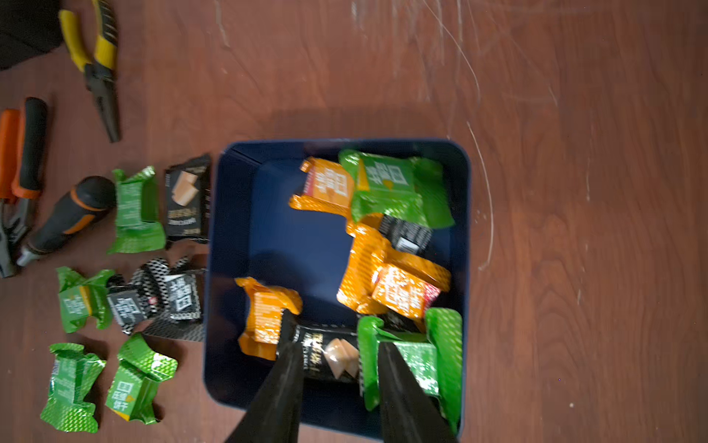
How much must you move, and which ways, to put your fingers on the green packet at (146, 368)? 19.6 centimeters to the left, then 14.4 centimeters down, then 9.2 centimeters forward
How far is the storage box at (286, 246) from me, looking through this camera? approx. 23.6 centimeters
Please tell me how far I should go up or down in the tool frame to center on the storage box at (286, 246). 4.0 centimeters down
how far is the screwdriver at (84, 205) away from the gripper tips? approx. 31.1 centimeters
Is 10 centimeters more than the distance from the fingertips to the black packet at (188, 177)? no
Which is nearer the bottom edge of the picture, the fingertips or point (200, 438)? point (200, 438)
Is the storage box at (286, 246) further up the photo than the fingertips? yes
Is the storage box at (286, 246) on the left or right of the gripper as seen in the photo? left
